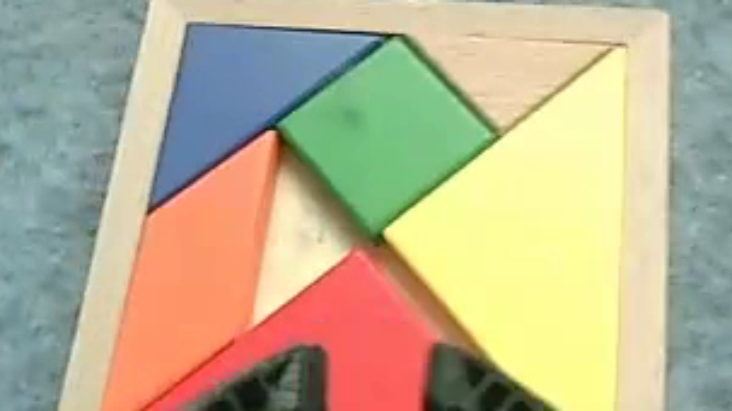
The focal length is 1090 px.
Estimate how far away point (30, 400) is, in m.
0.231
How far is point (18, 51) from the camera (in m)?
0.267
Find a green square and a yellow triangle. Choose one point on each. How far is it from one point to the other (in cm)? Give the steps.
Green square: pixel (387, 131), depth ~ 23.5 cm
Yellow triangle: pixel (518, 240), depth ~ 22.2 cm
Gap across the image ~ 3.5 cm
Depth gap = 23.5 - 22.2 = 1.3 cm
Straight-line distance = sqrt(gap across the image**2 + depth gap**2) = sqrt(3.5**2 + 1.3**2) = 3.7 cm
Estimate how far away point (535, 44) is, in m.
0.240
